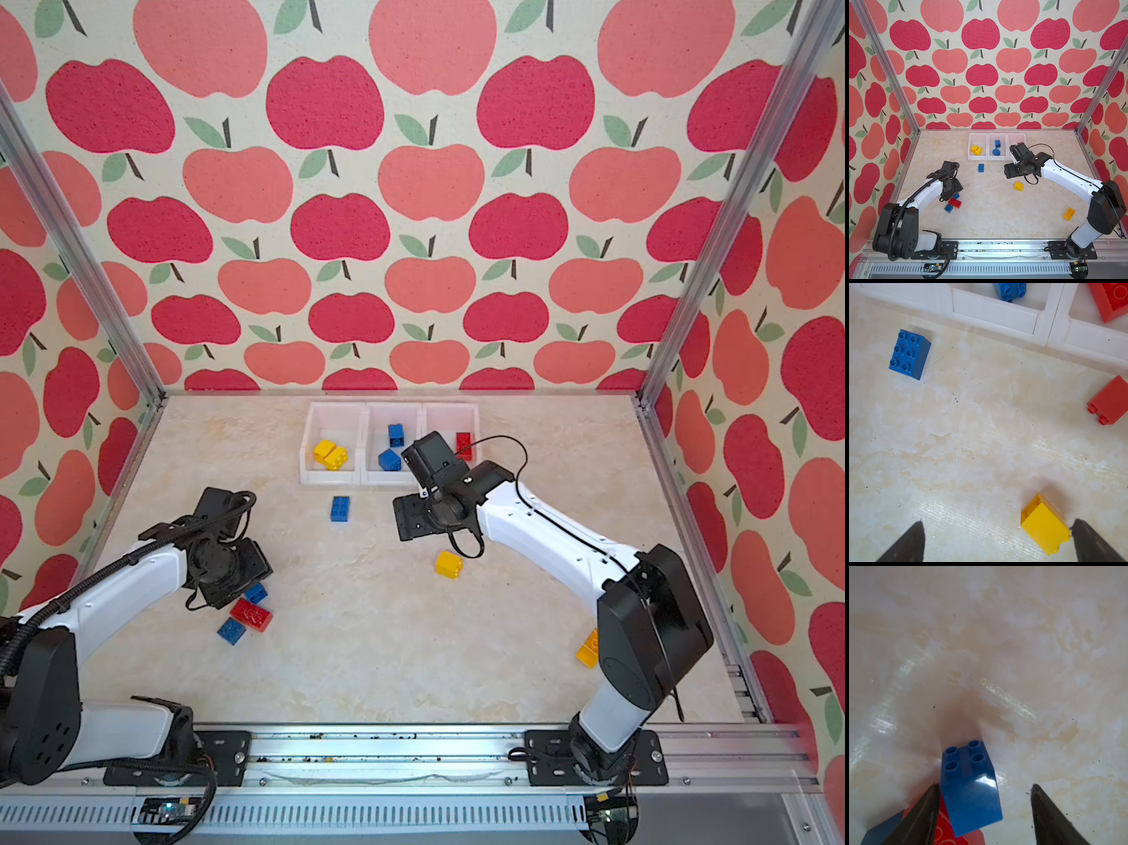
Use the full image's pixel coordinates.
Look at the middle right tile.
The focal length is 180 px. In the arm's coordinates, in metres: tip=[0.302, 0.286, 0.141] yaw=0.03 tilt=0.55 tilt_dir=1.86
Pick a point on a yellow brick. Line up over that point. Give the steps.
Yellow brick: pixel (1045, 524)
Spot straight below the gripper: (1013, 478)
Error right in the image ~ 0.033 m
Error up in the image ~ -0.035 m
Image right, in the arm's axes = (cos(yaw), sin(yaw)) = (cos(0.03), sin(0.03)) = (1.000, 0.030)
Image up, in the arm's axes = (-sin(yaw), cos(yaw)) = (-0.030, 1.000)
Move = error right * image right + error up * image up = 0.033 * (1.000, 0.030) + (-0.035) * (-0.030, 1.000) = (0.034, -0.034) m
Goal = tip + move = (0.302, 0.286) + (0.034, -0.034) = (0.336, 0.252) m
Length of the move = sqrt(0.034**2 + (-0.034)**2) = 0.048 m
Already lined up (within 0.02 m)? 0.048 >= 0.02, so no
